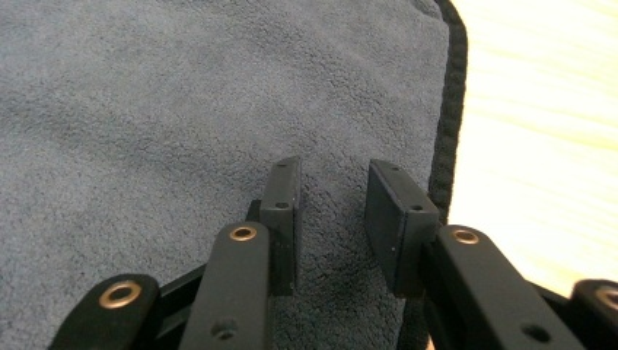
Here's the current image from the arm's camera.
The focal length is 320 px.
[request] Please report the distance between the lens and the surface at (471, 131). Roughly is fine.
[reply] About 14 cm.
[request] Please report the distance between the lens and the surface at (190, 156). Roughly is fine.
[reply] About 10 cm.
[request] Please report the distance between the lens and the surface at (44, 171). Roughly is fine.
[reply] About 10 cm.
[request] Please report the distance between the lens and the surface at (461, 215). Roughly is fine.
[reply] About 12 cm.
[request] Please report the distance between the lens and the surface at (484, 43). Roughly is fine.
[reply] About 16 cm.
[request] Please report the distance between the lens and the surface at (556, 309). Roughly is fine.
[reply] About 6 cm.
